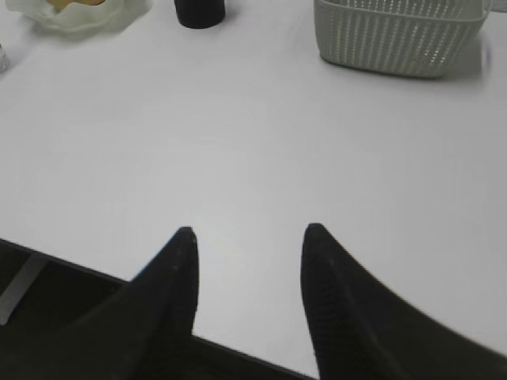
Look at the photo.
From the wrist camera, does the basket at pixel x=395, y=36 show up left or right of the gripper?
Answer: right
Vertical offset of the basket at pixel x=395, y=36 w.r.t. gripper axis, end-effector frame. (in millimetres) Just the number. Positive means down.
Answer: -32
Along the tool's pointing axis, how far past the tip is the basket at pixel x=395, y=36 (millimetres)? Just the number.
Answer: 374
